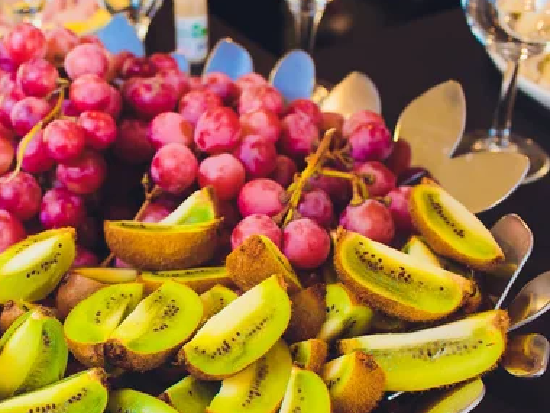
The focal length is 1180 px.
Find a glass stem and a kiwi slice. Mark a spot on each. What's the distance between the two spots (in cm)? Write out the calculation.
Glass stem: at (505, 106), depth ≈ 67.5 cm
Kiwi slice: at (436, 352), depth ≈ 45.7 cm
Offset across the image ≈ 15.8 cm
Depth offset = 67.5 - 45.7 = 21.8 cm
Distance = √(offset across the image² + depth offset²) = √(15.8² + 21.8²) = 26.9 cm
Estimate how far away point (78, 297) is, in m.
0.480
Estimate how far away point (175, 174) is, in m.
0.530
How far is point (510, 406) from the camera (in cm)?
47.5
